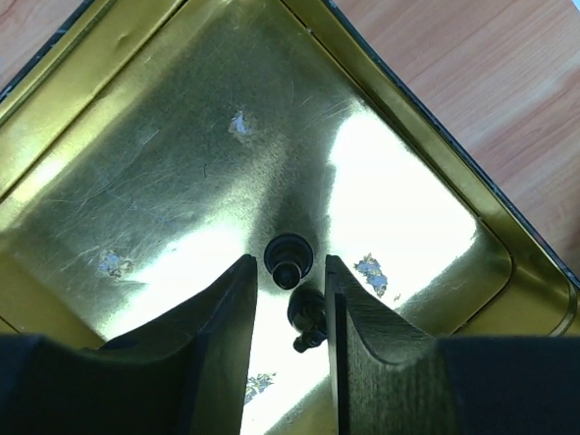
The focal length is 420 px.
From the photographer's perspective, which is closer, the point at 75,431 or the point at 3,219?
the point at 75,431

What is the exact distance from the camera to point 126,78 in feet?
0.53

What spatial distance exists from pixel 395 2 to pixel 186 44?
3.18 inches

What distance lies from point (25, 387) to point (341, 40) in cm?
14.2

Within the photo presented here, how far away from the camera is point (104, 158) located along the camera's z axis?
167 millimetres

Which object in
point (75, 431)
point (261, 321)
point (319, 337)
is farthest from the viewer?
point (261, 321)

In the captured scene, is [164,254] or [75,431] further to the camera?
[164,254]

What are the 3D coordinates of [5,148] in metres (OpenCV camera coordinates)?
(-0.098, -0.024, 0.148)

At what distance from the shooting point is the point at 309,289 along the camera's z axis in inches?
6.87

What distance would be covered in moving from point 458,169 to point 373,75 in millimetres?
48

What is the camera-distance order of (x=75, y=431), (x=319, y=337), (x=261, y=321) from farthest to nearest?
(x=261, y=321)
(x=319, y=337)
(x=75, y=431)

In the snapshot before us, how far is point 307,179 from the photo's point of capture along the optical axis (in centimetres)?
16.7

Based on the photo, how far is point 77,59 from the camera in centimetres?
13.5

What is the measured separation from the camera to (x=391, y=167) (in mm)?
165

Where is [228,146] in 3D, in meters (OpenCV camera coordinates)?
(-0.024, -0.028, 0.165)

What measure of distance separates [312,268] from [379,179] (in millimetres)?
45

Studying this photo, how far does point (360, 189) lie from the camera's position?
0.548ft

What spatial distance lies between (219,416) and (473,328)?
0.13 meters

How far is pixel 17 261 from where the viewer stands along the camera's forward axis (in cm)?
17.4

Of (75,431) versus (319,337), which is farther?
(319,337)

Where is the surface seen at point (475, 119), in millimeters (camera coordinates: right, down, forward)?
(74, -39, 165)

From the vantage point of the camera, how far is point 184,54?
160 millimetres

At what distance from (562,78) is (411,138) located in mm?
66
